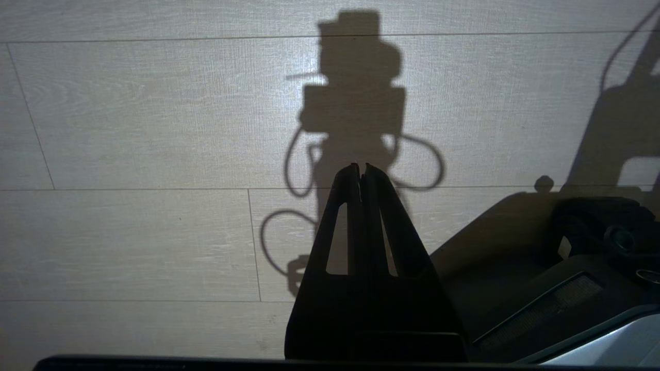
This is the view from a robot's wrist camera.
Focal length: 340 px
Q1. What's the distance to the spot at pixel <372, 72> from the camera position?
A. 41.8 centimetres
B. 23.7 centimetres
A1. A. 41.8 centimetres

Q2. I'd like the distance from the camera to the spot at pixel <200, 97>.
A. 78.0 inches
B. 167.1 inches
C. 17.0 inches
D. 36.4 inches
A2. C. 17.0 inches

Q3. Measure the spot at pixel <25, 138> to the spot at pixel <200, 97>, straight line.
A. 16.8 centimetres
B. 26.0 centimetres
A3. B. 26.0 centimetres

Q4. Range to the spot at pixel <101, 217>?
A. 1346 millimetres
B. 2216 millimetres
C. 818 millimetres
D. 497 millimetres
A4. D. 497 millimetres

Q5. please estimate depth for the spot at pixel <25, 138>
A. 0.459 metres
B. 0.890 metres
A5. A. 0.459 metres

